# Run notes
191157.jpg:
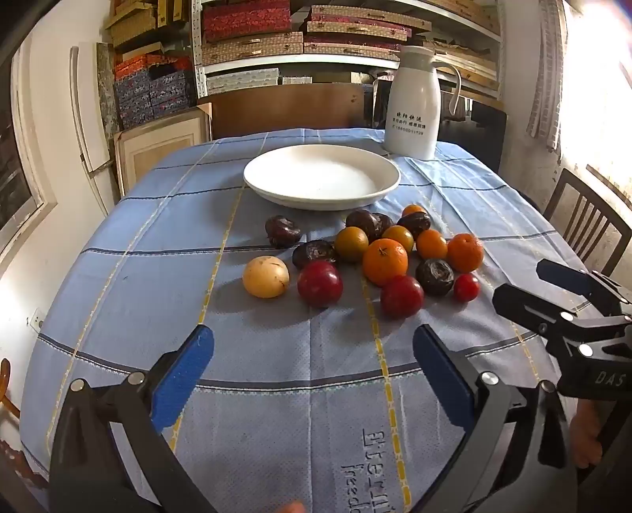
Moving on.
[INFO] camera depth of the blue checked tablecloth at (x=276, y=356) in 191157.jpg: 7.2 in
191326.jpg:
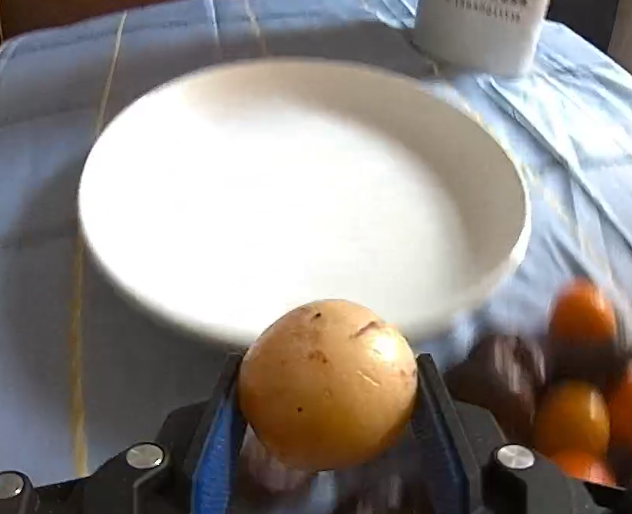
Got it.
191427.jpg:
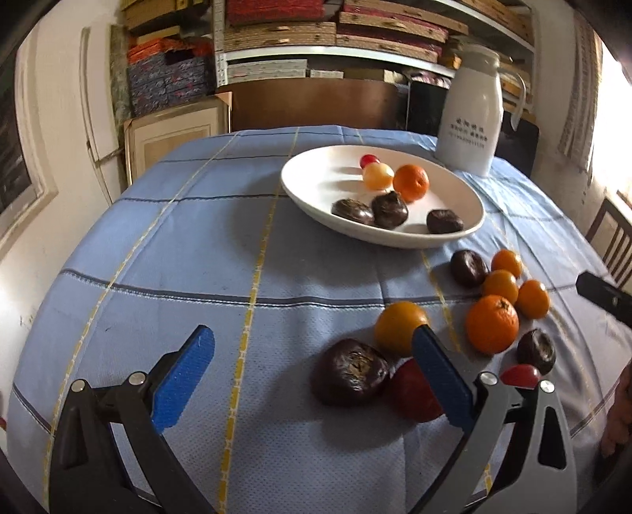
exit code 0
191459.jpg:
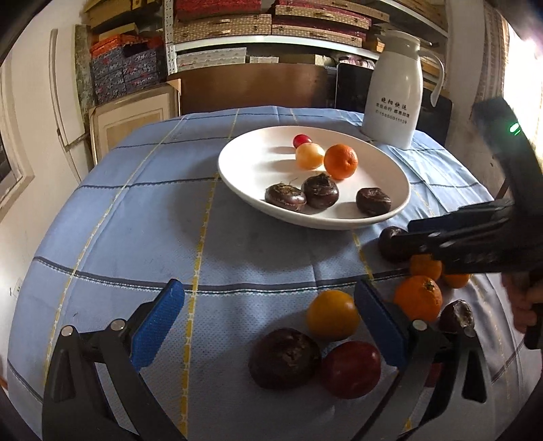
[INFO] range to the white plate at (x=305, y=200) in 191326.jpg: 11.1 in
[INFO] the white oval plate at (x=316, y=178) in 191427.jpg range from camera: 12.7 in
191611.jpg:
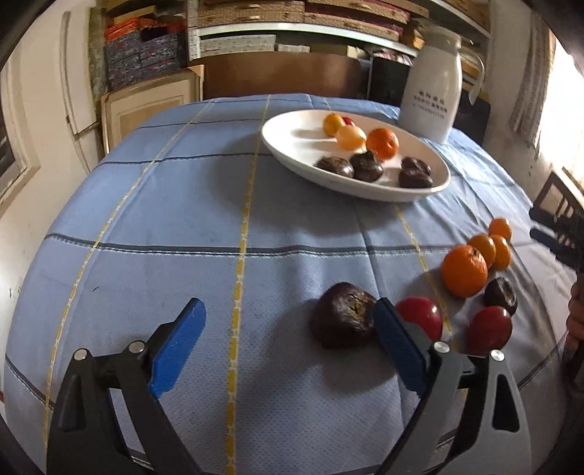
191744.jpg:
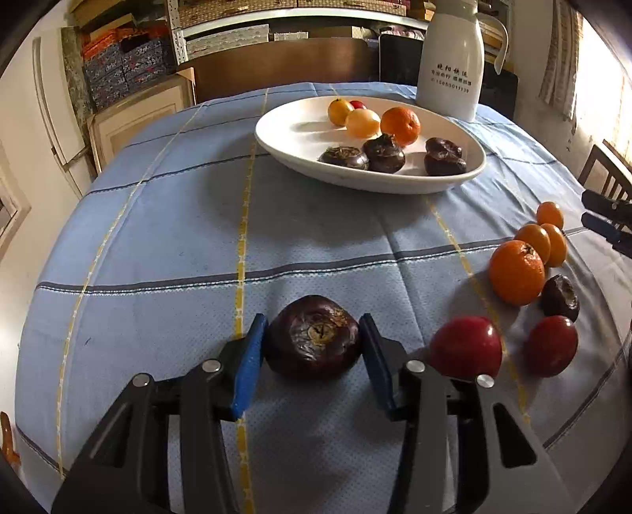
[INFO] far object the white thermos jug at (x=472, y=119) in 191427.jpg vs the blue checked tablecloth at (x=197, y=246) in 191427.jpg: The white thermos jug
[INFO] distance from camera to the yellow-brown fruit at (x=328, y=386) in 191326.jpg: 3.7 in
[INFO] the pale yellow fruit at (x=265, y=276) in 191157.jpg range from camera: 8.4 in
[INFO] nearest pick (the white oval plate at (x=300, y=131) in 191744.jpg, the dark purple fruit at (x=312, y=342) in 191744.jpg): The dark purple fruit
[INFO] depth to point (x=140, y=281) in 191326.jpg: 7.9 in
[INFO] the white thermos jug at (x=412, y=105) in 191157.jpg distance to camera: 17.7 in
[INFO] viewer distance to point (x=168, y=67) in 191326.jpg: 16.3 in
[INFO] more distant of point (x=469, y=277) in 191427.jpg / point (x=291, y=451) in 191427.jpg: Point (x=469, y=277) in 191427.jpg
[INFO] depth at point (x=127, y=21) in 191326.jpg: 19.3 in
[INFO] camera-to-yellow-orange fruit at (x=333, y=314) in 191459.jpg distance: 4.7 in
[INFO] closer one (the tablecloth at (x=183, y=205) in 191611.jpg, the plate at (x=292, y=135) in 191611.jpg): The tablecloth
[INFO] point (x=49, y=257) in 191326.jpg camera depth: 9.7 in
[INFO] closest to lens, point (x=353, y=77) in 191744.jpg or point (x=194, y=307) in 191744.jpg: Point (x=194, y=307) in 191744.jpg
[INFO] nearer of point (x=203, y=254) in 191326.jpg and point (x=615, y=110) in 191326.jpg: Point (x=203, y=254) in 191326.jpg
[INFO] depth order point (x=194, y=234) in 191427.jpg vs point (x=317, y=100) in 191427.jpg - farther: Point (x=317, y=100) in 191427.jpg
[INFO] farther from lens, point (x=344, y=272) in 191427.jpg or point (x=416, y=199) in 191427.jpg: Point (x=416, y=199) in 191427.jpg
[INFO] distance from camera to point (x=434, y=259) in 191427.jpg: 8.7 in
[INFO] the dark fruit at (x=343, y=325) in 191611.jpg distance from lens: 4.6 in
